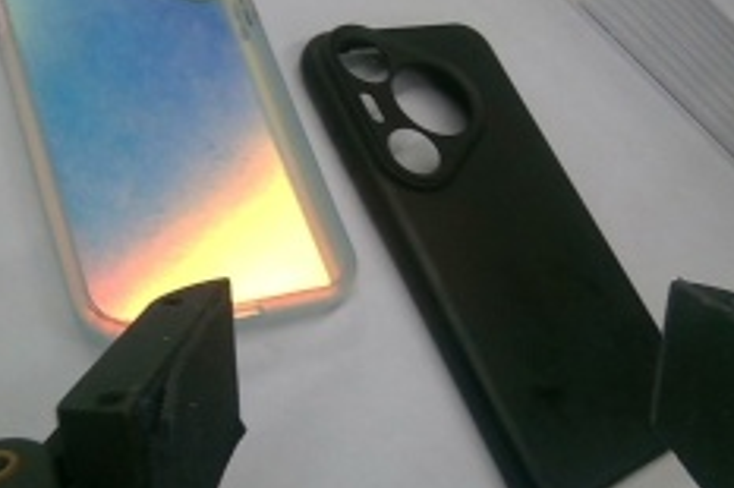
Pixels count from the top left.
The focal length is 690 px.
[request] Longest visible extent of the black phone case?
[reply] About 0.162 m.
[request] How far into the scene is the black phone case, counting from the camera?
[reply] About 0.204 m.
